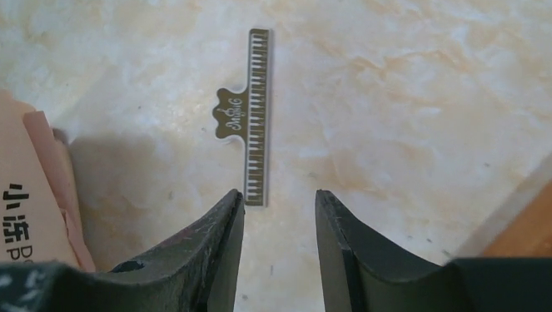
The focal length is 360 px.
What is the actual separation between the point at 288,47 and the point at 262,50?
2.2 cm

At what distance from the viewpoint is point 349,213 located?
0.364ft

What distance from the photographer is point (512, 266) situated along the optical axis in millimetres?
33

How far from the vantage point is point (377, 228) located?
27.6 cm

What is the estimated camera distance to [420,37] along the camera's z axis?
279 mm

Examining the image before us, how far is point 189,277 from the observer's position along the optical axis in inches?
2.76

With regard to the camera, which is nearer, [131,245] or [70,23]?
[131,245]

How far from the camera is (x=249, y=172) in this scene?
0.975 feet

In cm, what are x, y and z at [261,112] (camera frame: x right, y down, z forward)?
(-1.1, -3.6, 29.8)

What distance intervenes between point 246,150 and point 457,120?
168 mm

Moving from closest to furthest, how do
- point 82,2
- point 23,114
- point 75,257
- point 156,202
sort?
point 23,114, point 75,257, point 156,202, point 82,2

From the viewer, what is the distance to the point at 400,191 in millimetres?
275

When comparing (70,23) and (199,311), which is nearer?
(199,311)

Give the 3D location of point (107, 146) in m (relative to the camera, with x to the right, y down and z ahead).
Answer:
(-0.149, -0.009, 0.325)

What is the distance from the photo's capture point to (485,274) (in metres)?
0.033

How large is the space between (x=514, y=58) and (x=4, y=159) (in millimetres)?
346

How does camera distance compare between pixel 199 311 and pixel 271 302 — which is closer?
pixel 199 311

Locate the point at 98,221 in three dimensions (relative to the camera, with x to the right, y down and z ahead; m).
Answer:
(-0.155, 0.057, 0.321)

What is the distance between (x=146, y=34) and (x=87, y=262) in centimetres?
19.7

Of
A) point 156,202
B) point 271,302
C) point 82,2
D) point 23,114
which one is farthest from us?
point 82,2

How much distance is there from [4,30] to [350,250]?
0.416 meters

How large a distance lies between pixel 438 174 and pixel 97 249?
29.1 centimetres

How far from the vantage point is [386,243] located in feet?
0.292
